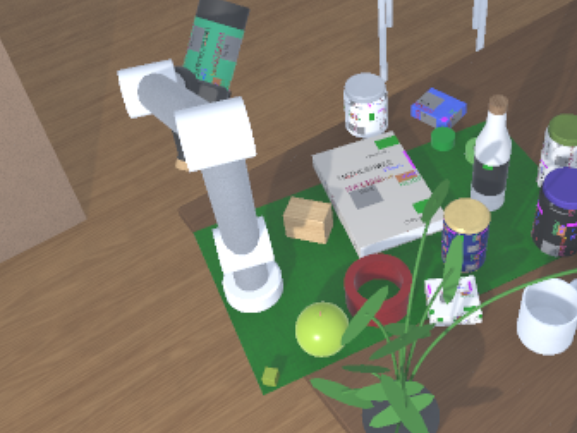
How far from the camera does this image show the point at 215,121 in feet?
2.718

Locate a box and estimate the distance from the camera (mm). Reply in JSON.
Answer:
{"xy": [438, 109], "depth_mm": 1423}

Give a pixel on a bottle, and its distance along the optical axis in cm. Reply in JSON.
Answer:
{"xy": [491, 157], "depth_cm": 117.3}

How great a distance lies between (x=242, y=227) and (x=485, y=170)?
0.436 meters

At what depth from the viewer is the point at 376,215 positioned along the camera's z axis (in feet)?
4.130

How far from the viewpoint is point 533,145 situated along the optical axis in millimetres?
1368

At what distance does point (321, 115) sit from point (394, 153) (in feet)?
5.077

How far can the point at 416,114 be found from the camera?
144.3 centimetres

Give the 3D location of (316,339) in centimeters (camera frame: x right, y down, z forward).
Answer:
(4.3, 17.7, 108.1)

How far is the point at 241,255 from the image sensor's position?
1.105m

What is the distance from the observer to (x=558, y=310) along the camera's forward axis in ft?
3.682

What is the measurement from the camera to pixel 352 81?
1.386 meters

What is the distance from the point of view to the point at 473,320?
44.30 inches

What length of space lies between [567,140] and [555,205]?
0.435ft

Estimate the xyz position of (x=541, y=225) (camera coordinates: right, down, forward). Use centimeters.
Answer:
(41.2, 1.6, 116.1)
